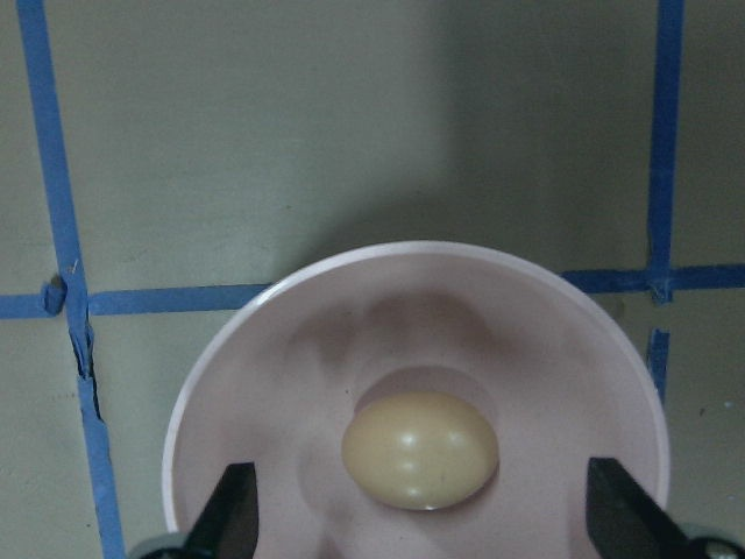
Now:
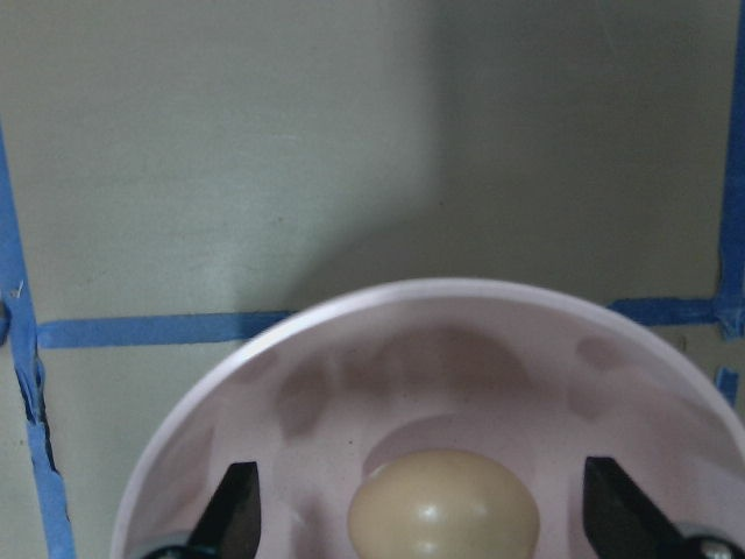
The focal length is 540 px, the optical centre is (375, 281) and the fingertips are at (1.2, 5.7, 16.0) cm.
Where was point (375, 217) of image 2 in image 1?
[365, 204]
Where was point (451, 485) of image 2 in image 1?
[426, 418]
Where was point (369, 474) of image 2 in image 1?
[360, 411]
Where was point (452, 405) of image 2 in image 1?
[430, 358]
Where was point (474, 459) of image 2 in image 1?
[448, 398]
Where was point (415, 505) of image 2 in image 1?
[397, 433]
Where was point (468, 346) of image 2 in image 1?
[442, 307]
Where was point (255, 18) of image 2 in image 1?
[268, 46]
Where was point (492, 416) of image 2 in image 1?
[464, 368]
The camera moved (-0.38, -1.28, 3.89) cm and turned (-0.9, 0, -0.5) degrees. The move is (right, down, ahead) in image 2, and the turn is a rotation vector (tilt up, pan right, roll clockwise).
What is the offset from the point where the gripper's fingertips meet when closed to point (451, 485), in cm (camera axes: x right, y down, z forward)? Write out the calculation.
In image 1: (426, 418)
Lens distortion: small
Corrected for the turn = (426, 418) rotated by (0.9, 0, 0.5) degrees = (425, 409)
Shift in y = 409 − 485 = -76 px
Pixels from centre = 409 − 281 = 128 px
Depth = (focal length × move down − pixels from centre × move ahead) / shift = (540 × (-1.28) − 128 × 3.89) / (-76) = (-691.2 − 497.92) / (-76) = -1189.12 / (-76) = 15.6 cm
Right of the camera = (x − centre x) × depth / focal length = (451 − 375) × 15.6 / 540 = 2.2 cm
Down from the camera = (y − centre y) × depth / focal length = (485 − 281) × 15.6 / 540 = 5.9 cm
From the fingertips = (right, down, depth) − fingertips = (2.2, 5.9, 15.6) − (1.2, 5.7, 16.0) = (1.0, 0.2, -0.4) cm
Between the fingers? yes
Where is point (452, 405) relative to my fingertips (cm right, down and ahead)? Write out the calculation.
In image 1: (430, 358)
Lens distortion: small
Corrected for the turn = (430, 358) rotated by (0.9, 0, 0.5) degrees = (429, 350)
Shift in y = 350 − 405 = -55 px
Pixels from centre = 350 − 281 = 69 px
Depth = (focal length × move down − pixels from centre × move ahead) / shift = (540 × (-1.28) − 69 × 3.89) / (-55) = (-691.2 − 268.41) / (-55) = -959.61 / (-55) = 17.4 cm
Right of the camera = (x − centre x) × depth / focal length = (452 − 375) × 17.4 / 540 = 2.5 cm
Down from the camera = (y − centre y) × depth / focal length = (405 − 281) × 17.4 / 540 = 4.0 cm
From the fingertips = (right, down, depth) − fingertips = (2.5, 4.0, 17.4) − (1.2, 5.7, 16.0) = (1.3, -1.7, 1.4) cm
Between the fingers? no
